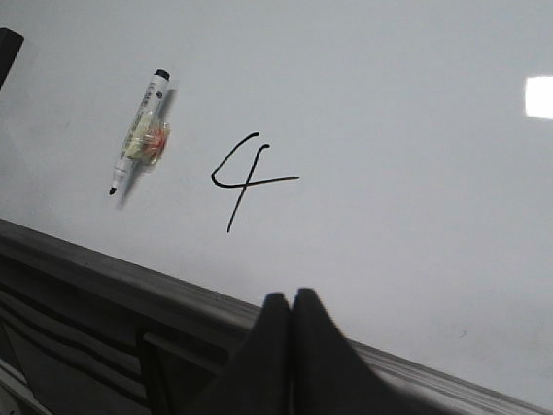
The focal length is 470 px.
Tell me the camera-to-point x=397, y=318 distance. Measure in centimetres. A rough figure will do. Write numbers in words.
Thirty centimetres.
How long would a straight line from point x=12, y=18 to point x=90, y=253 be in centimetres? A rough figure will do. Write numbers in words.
Forty-nine centimetres.
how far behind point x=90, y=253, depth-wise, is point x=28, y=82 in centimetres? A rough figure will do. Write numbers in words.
Nineteen centimetres.
